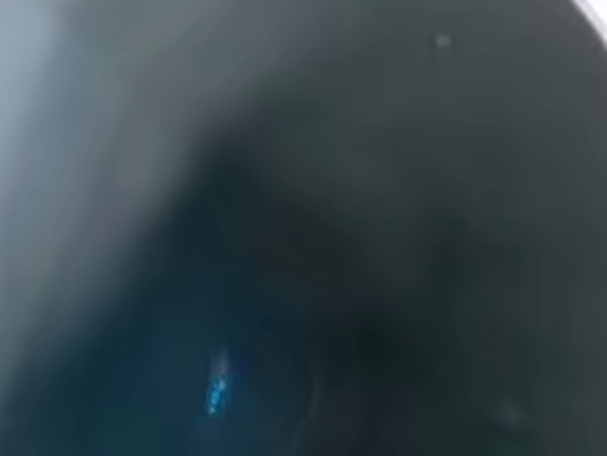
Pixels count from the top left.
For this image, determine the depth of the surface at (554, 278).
approximately 9.7 cm
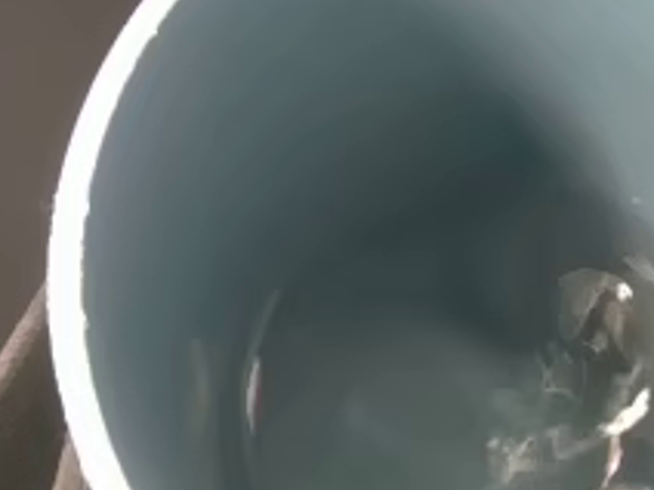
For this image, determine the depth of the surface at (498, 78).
approximately 12.3 cm
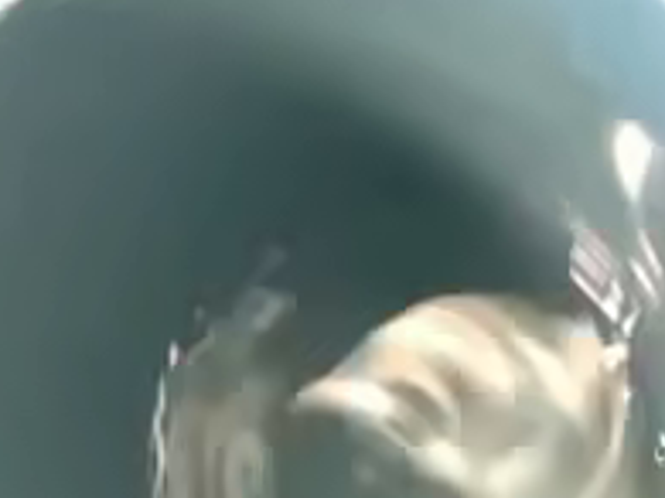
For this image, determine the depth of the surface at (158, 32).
approximately 9.6 cm
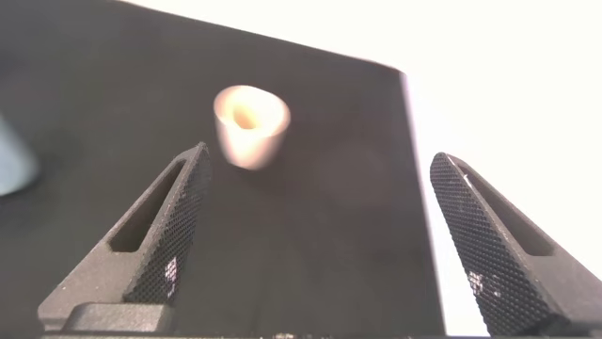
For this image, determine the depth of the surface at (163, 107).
approximately 48.3 cm
